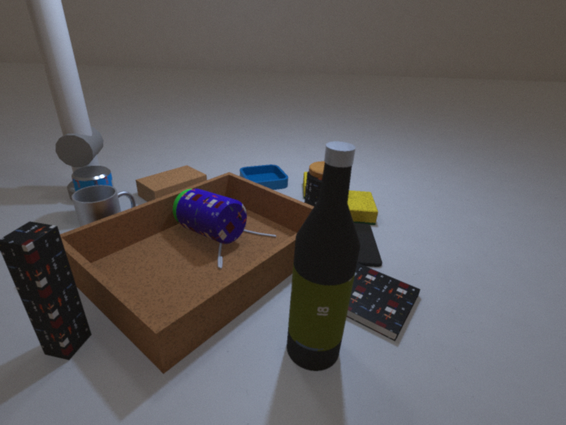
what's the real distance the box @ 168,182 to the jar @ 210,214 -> 270 millimeters
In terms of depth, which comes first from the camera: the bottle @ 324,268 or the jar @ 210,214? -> The bottle
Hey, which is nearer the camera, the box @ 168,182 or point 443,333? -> Point 443,333
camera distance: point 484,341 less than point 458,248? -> Yep
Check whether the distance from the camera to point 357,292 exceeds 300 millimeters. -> Yep
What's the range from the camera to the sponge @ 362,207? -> 800 millimeters
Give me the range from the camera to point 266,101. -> 1925 millimeters
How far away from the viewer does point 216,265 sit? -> 643 millimeters
